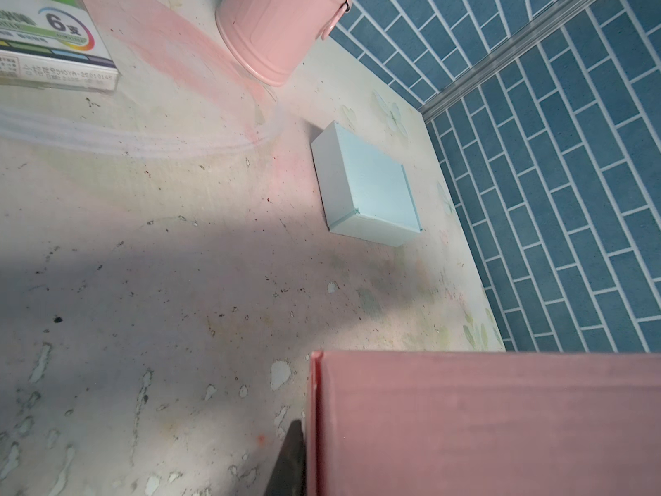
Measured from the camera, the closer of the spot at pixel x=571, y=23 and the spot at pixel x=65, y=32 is the spot at pixel x=65, y=32.
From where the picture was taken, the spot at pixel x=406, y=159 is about 58.8 cm away.
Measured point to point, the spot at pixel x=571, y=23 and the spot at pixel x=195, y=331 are 91.1 cm apart.
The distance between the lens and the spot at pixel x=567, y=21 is 66.6 cm.
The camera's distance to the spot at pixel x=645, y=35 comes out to 59.4 cm.
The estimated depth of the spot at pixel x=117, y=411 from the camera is 13.0 cm.
